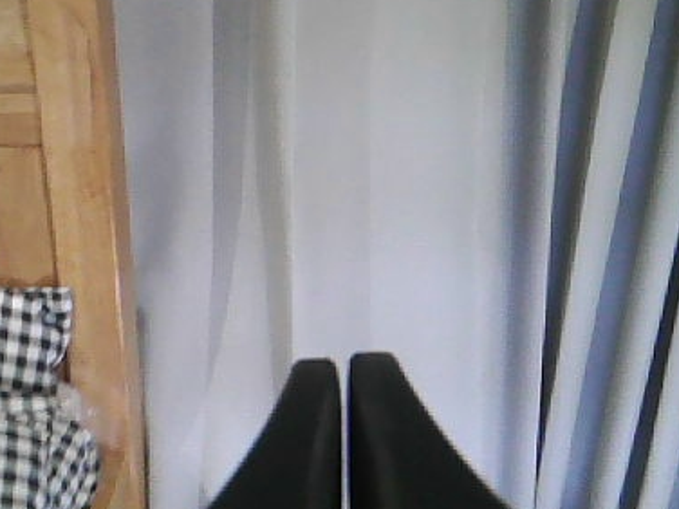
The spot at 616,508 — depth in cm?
About 128.2 centimetres.
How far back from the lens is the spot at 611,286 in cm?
About 115.5 centimetres.
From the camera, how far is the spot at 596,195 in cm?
About 105.6 centimetres.
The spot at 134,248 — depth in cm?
About 97.6 centimetres.
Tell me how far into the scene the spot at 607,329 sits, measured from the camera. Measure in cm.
About 118.0 centimetres.
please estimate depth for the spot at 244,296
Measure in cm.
About 99.7 centimetres.
